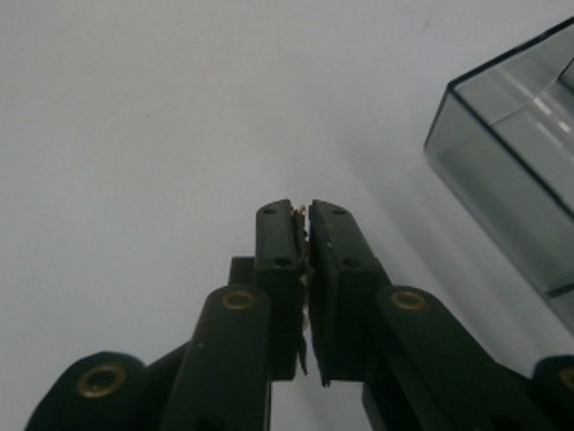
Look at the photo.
What is the distance between the camera and point <243, 271> (inches)?
=> 3
how far away is point <200, 270> from the camera in this shot
Use inches.
=> 6
How far back from the lens is point <516, 386> (inches)?
=> 2
How far from the camera would you say point <379, 288> is (inches)?
=> 3
